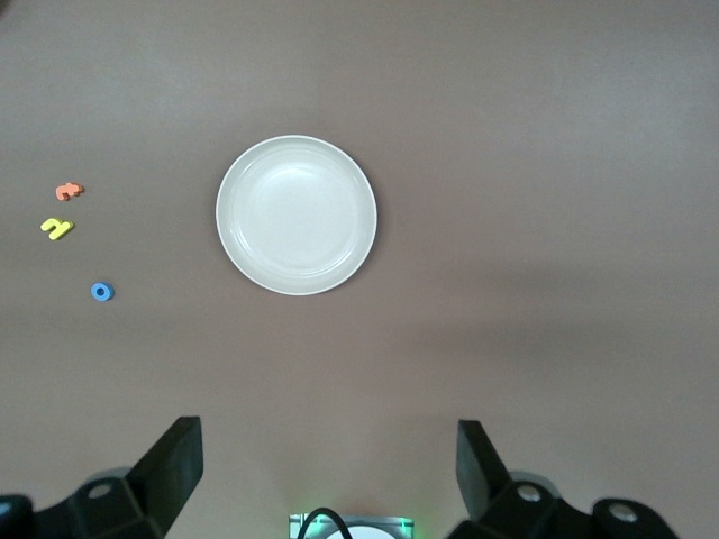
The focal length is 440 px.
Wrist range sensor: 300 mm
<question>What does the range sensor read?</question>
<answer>The wrist range sensor reads 300 mm.</answer>
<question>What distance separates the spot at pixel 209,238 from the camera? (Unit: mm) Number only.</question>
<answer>570</answer>
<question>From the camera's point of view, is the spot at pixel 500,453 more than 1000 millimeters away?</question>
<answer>no</answer>
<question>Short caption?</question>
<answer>Gripper above a plate and small colourful pieces</answer>
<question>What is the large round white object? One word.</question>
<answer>Plate</answer>
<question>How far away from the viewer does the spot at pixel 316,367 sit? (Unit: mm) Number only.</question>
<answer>617</answer>
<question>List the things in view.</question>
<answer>White plate, orange piece, yellow Y-shaped piece, blue ring, black gripper fingers</answer>
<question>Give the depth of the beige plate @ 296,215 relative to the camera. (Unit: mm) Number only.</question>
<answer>558</answer>
